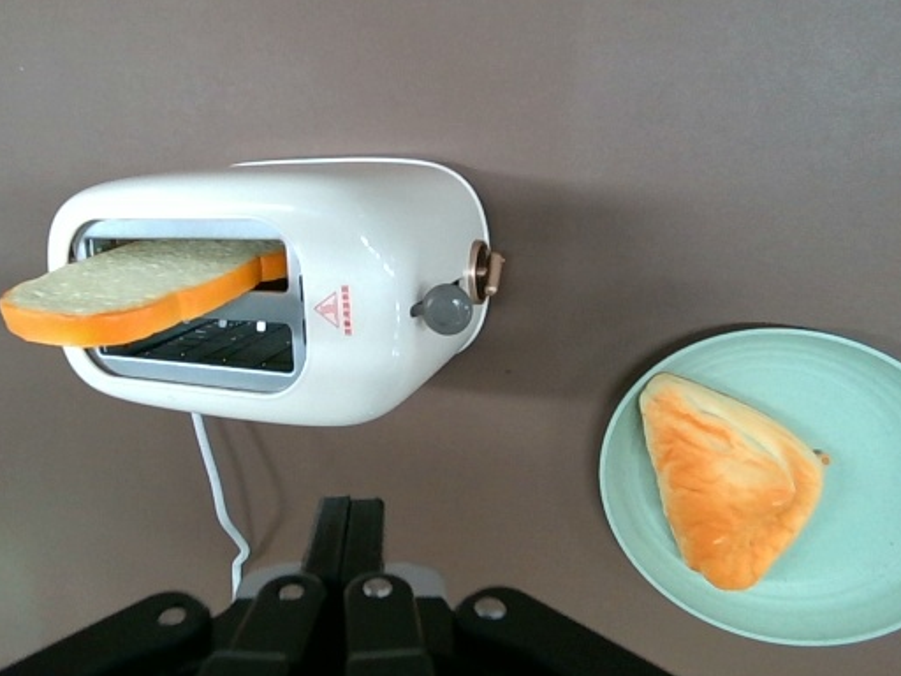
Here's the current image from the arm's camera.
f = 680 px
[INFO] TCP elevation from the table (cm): 31
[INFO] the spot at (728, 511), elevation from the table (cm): 5
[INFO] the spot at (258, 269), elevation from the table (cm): 15
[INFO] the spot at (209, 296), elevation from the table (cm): 18
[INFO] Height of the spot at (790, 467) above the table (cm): 3
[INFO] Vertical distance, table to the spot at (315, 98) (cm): 0
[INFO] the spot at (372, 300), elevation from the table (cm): 16
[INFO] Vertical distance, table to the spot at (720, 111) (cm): 0
